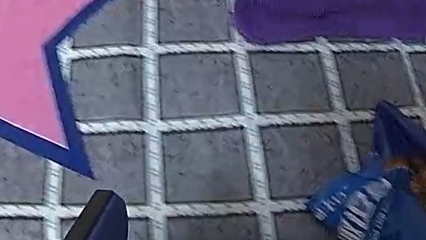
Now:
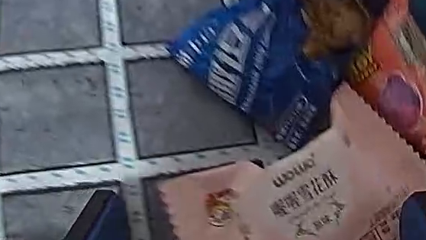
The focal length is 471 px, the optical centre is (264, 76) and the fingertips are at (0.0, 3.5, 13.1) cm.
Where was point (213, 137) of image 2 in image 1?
out of view
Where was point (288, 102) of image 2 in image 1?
out of view
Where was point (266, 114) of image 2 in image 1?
out of view
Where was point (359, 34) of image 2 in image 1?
out of view
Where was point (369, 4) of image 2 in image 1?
out of view
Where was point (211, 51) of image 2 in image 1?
[341, 211]
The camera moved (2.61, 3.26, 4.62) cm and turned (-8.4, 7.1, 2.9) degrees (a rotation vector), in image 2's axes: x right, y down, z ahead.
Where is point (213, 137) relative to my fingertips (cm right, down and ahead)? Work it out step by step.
Match in image 1: out of view, so can't triangulate
Estimated depth ≈ 13.9 cm
Right of the camera = (x − centre x) × depth / focal length = (213 − 264) × 13.9 / 471 = -1.5 cm
Down from the camera = (y − centre y) × depth / focal length = (137 − 76) × 13.9 / 471 = 1.8 cm
From the fingertips = (right, down, depth) − fingertips = (-1.5, 1.8, 13.9) − (0.0, 3.5, 13.1) = (-1.5, -1.7, 0.8) cm
Between the fingers? maybe
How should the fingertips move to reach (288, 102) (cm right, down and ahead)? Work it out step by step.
Match in image 1: out of view, so can't triangulate
Estimated depth ≈ 13.7 cm
Right of the camera = (x − centre x) × depth / focal length = (288 − 264) × 13.7 / 471 = 0.7 cm
Down from the camera = (y − centre y) × depth / focal length = (102 − 76) × 13.7 / 471 = 0.8 cm
From the fingertips = (right, down, depth) − fingertips = (0.7, 0.8, 13.7) − (0.0, 3.5, 13.1) = (0.7, -2.7, 0.6) cm
Between the fingers? no
